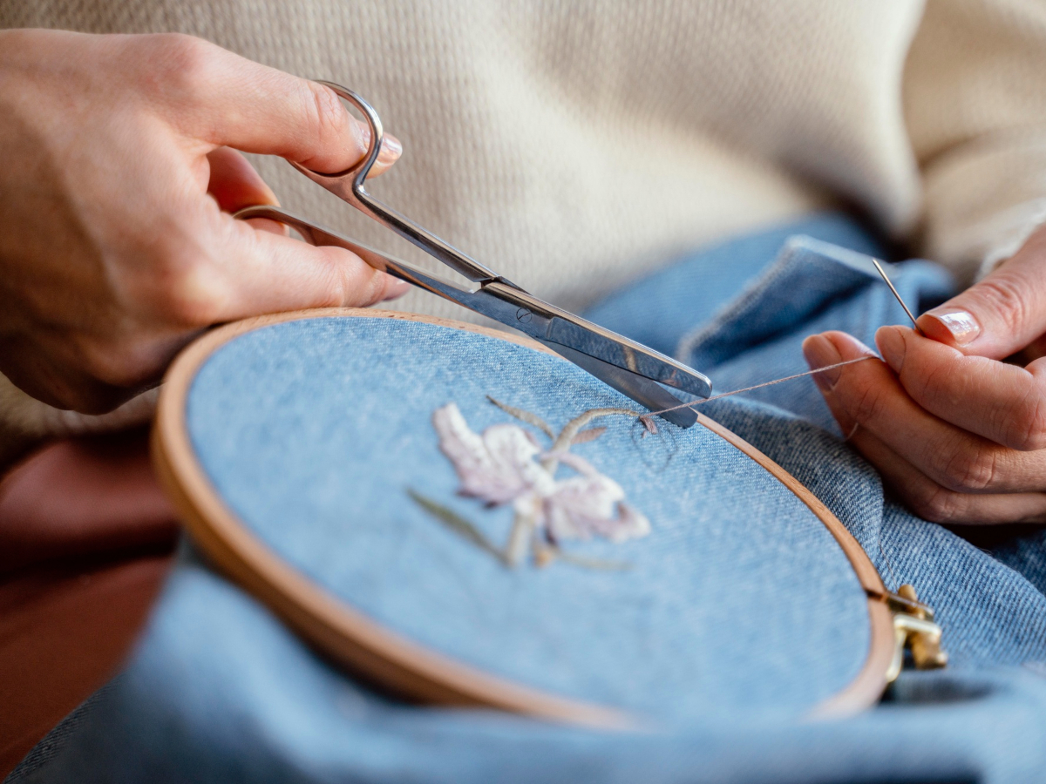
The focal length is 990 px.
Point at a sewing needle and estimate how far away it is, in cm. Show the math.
Location: (897, 296)
Edges: (872, 259), (924, 336)
Span in the image = √((924 - 872)² + (336 - 259)²) = 93 px
Actual span ≈ 2.3 cm
Distance = focal length × actual span / span in the image = 990 × 2.3 / 93 = 24.5 cm
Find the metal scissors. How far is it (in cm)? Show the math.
Location: (494, 290)
Edges: (293, 164), (696, 414)
Span in the image = √((696 - 293)² + (414 - 164)²) = 474 px
Actual span ≈ 11.4 cm
Distance = focal length × actual span / span in the image = 990 × 11.4 / 474 = 23.8 cm
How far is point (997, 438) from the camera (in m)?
0.24
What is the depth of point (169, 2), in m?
0.29
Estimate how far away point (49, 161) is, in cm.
20.7
